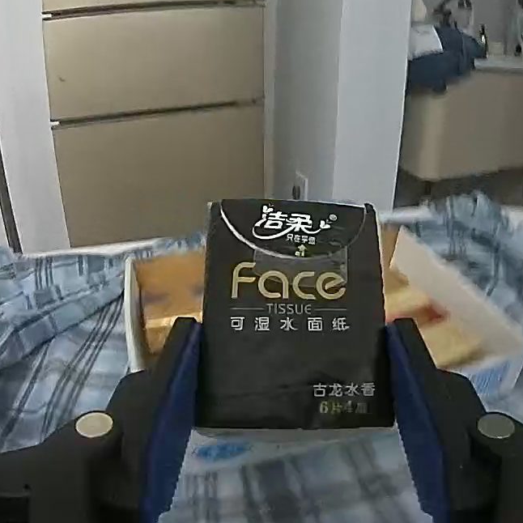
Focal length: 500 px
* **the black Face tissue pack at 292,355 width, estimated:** 46 mm.
